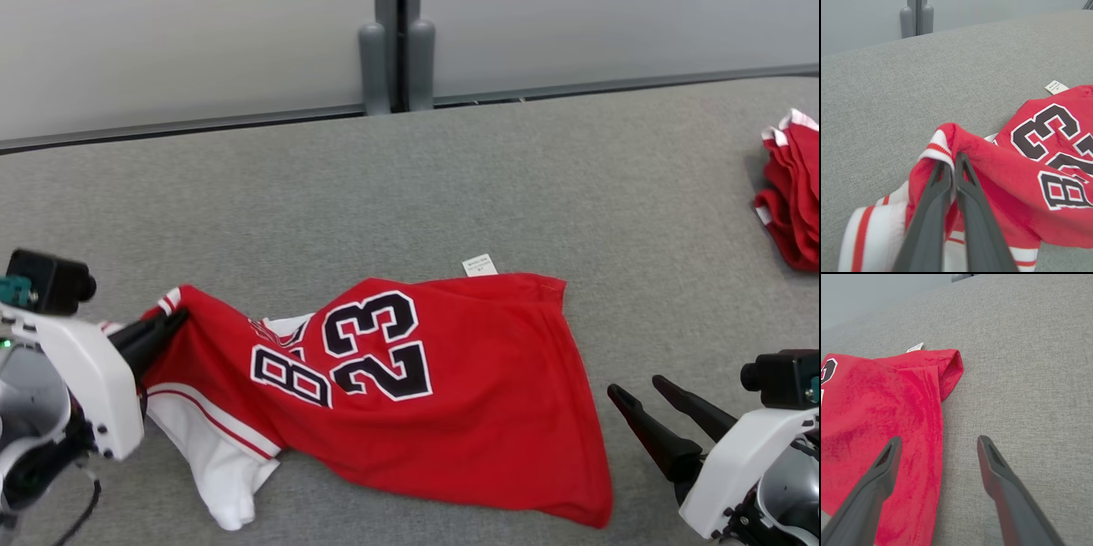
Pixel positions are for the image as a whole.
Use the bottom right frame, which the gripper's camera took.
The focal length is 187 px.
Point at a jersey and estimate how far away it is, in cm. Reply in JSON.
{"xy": [853, 425], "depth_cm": 17.3}
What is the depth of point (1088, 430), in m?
0.125
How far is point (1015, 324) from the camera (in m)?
0.200
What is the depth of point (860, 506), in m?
0.062
